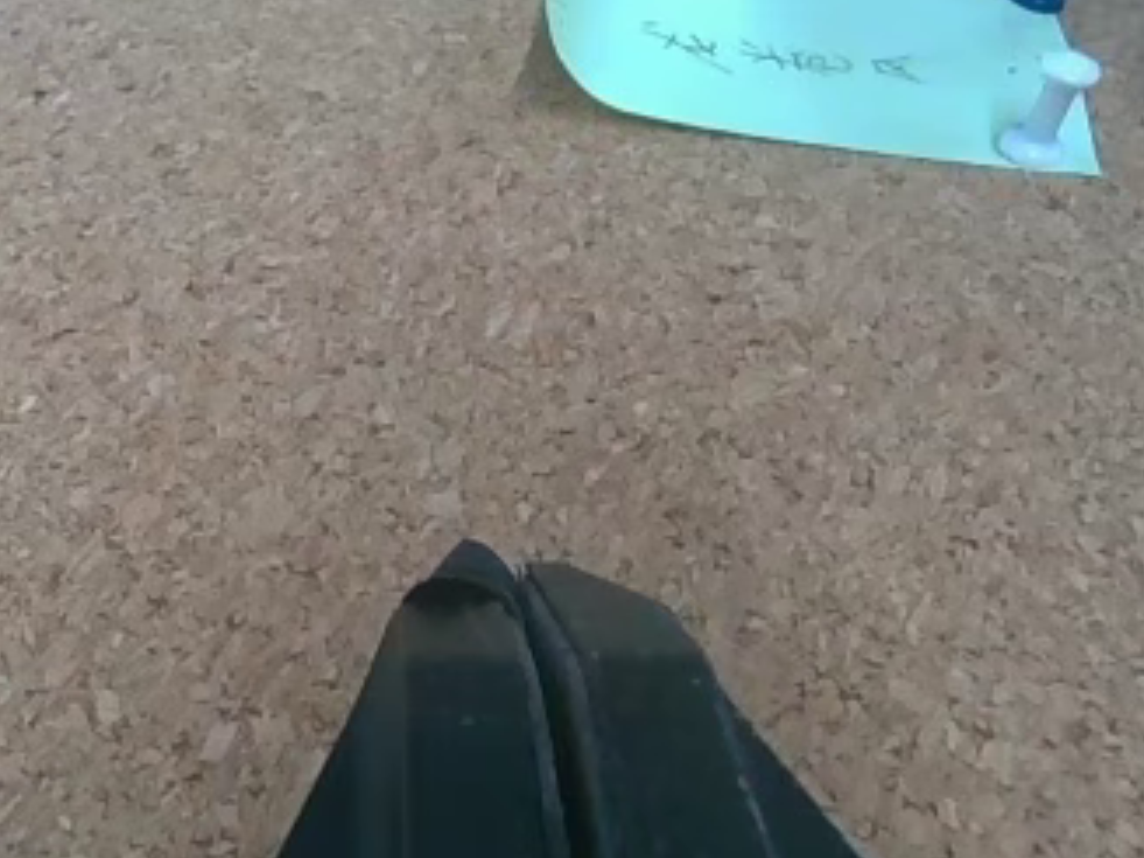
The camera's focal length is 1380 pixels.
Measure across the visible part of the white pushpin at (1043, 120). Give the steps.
True span ≈ 1.3 cm
Endpoints: (1026, 163), (1073, 49)
Apparent span = √((1073 - 1026)² + (163 - 49)²) = 123 px
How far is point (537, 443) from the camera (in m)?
0.127
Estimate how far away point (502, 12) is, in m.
0.188
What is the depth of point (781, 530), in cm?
11.9
